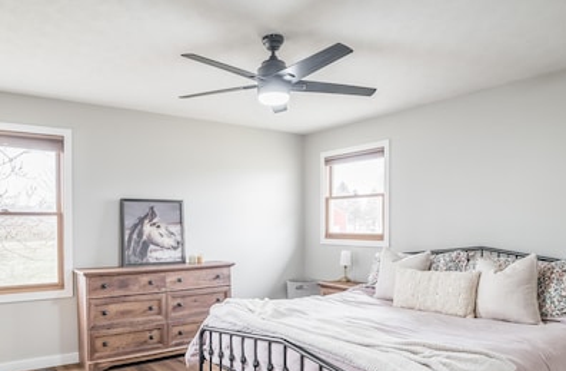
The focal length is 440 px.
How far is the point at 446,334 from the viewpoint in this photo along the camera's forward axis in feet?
8.77

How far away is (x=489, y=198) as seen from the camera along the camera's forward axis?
404 centimetres

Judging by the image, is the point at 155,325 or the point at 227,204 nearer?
the point at 155,325

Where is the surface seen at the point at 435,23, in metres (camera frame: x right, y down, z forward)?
(0.90, -0.95, 2.78)

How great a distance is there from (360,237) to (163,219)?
2.28m

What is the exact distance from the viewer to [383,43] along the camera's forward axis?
10.0 feet

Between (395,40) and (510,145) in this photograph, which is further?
(510,145)

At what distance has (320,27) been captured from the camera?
110 inches

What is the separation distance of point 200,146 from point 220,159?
292 millimetres

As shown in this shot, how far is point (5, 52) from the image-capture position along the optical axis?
3.08 m

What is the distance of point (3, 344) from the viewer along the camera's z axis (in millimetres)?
3723

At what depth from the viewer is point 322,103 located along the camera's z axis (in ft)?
14.8

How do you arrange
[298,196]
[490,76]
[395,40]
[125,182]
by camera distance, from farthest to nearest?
[298,196], [125,182], [490,76], [395,40]

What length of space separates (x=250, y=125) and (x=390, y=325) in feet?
10.7

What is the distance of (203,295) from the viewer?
446 cm

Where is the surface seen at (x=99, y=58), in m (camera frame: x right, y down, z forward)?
(-1.33, -0.91, 3.22)

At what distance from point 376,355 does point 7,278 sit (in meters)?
3.48

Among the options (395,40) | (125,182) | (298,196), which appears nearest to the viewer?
(395,40)

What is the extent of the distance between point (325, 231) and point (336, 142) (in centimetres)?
112

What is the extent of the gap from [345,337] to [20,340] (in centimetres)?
313

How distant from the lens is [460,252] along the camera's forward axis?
12.8 ft

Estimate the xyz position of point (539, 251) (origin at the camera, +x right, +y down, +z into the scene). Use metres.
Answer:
(2.08, 0.55, 3.65)

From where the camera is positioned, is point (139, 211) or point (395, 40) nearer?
point (395, 40)
